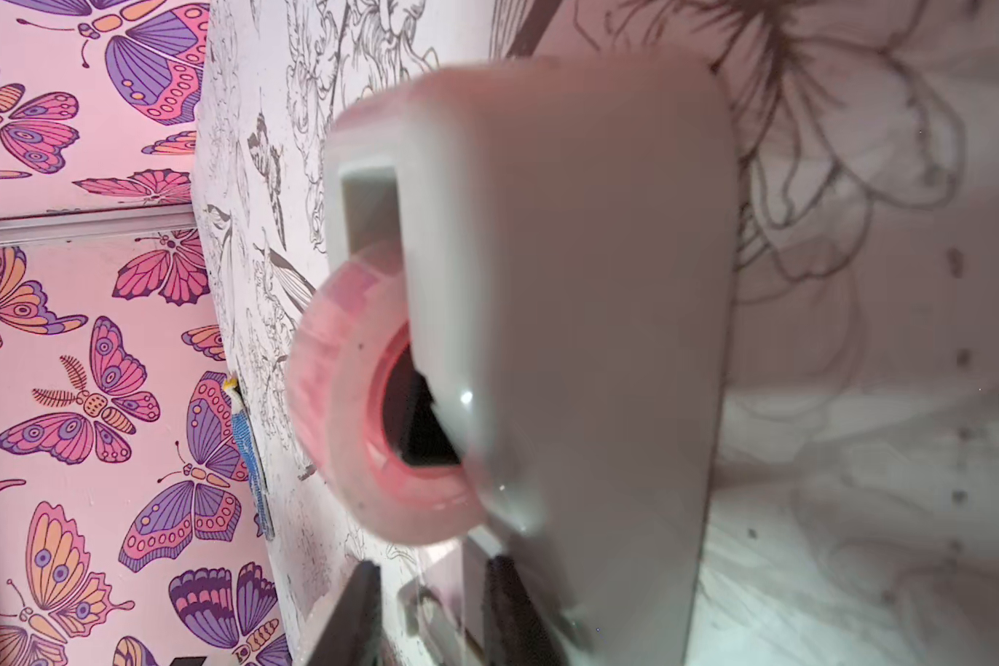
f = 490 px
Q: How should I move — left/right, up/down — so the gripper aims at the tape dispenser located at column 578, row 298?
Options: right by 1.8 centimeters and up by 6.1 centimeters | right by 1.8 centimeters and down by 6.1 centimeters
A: right by 1.8 centimeters and up by 6.1 centimeters
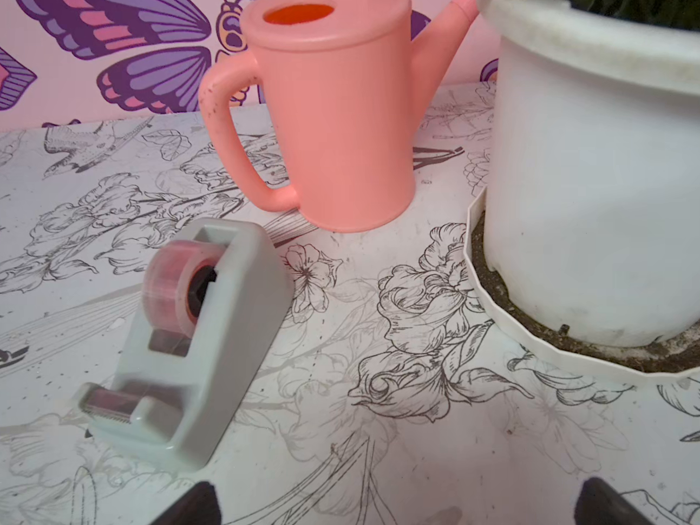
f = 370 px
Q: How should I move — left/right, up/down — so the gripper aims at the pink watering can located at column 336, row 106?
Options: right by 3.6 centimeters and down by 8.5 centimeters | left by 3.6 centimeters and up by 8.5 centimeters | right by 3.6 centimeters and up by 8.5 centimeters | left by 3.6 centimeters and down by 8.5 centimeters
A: left by 3.6 centimeters and up by 8.5 centimeters
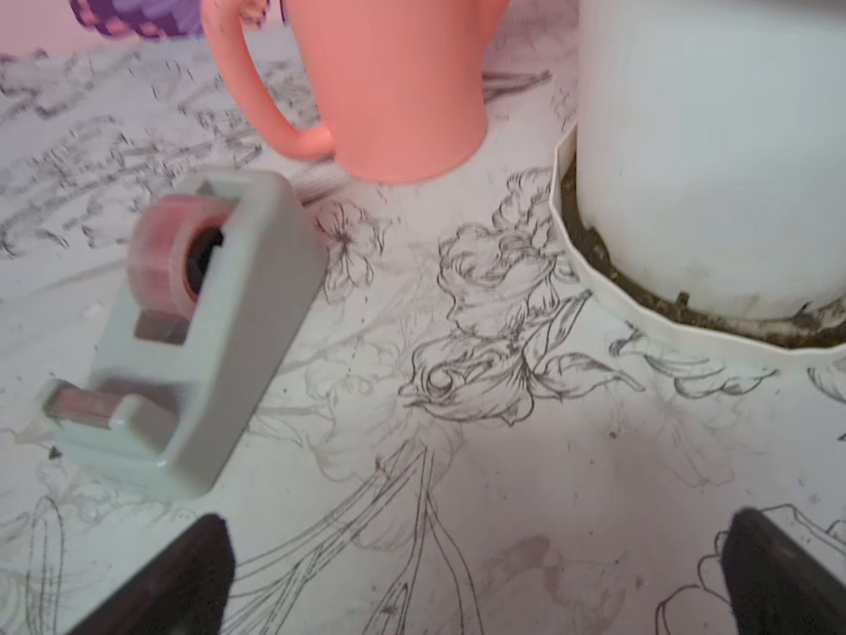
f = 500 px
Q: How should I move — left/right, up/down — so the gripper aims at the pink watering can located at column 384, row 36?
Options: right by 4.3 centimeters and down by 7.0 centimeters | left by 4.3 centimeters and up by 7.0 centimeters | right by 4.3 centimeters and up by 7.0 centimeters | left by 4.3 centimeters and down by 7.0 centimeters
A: left by 4.3 centimeters and up by 7.0 centimeters
